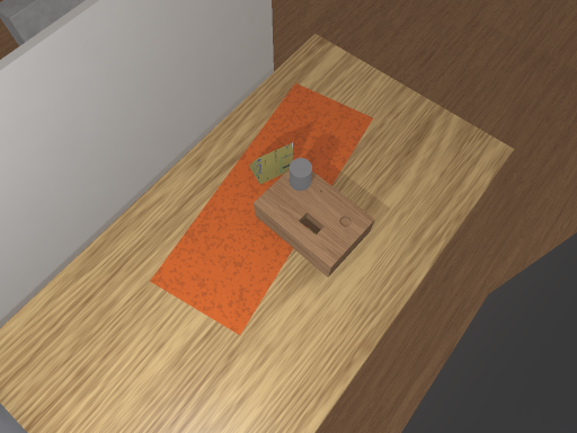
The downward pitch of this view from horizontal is 64°.
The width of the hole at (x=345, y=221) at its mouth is 1.0 inches.
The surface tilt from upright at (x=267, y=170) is 0°.
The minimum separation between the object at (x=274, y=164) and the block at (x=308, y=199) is 0.7 inches.
